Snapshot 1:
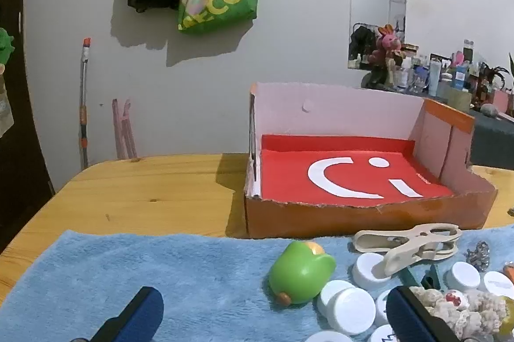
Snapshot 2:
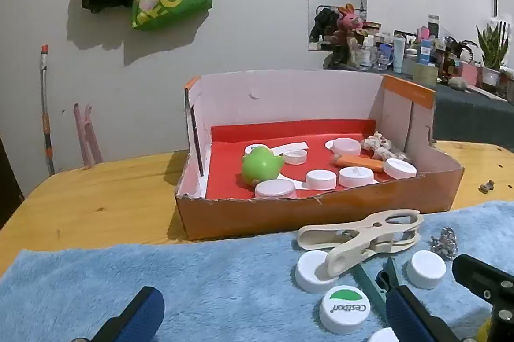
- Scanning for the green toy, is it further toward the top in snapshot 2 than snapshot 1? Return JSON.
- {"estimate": "yes"}
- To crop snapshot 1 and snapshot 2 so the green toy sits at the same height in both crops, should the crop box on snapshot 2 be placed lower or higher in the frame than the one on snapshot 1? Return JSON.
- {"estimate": "higher"}
